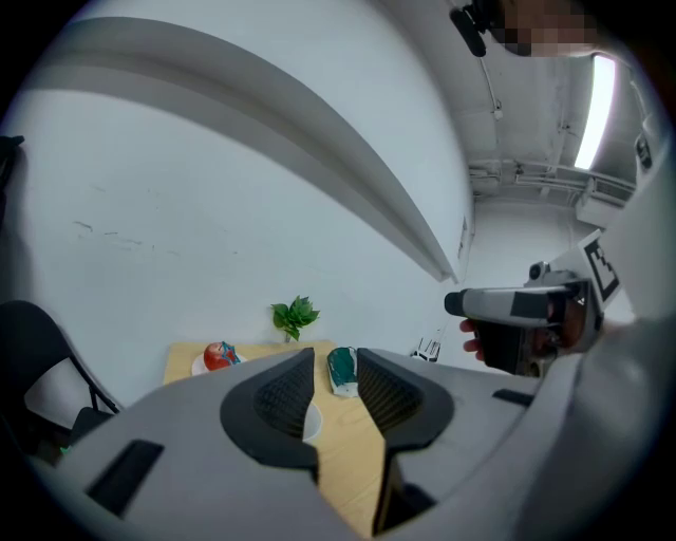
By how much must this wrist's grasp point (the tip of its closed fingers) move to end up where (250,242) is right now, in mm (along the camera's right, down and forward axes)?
(-275, -138, 337)

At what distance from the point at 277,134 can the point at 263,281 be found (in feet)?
1.605

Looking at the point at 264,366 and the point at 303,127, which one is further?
the point at 303,127

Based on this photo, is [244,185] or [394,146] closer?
[244,185]

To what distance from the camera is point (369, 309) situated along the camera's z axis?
929 millimetres

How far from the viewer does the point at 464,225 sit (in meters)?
1.851

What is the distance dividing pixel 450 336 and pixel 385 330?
1905mm

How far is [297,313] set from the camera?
1.846ft

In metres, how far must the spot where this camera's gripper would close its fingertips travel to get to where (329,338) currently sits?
0.711

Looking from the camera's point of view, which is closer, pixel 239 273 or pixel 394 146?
pixel 239 273

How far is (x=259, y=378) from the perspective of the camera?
65mm

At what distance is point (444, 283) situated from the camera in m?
2.023

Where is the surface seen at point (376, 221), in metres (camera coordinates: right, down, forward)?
(0.200, -0.258, 0.807)

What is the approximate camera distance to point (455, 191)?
1.316 m

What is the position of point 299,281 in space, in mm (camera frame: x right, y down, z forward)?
(-147, 43, 588)

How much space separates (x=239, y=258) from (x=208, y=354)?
27.7cm

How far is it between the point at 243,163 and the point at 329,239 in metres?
0.401

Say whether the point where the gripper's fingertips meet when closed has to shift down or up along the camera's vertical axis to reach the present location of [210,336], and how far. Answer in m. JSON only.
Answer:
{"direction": "down", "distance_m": 0.159}

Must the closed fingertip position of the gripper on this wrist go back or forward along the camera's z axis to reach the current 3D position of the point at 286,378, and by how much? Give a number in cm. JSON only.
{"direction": "back", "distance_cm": 3.3}

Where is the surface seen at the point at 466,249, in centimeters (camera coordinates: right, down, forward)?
(207.6, -33.1, 217.7)

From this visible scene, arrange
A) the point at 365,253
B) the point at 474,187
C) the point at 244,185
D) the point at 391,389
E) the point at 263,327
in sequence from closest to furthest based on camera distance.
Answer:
the point at 391,389
the point at 244,185
the point at 263,327
the point at 365,253
the point at 474,187

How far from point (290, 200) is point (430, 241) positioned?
1071 millimetres

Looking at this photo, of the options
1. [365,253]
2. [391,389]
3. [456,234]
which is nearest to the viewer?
[391,389]

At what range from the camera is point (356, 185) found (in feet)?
2.189

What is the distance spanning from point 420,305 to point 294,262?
151.5 centimetres

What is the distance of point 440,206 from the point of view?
39.89 inches

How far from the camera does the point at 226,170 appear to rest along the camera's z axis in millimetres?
350
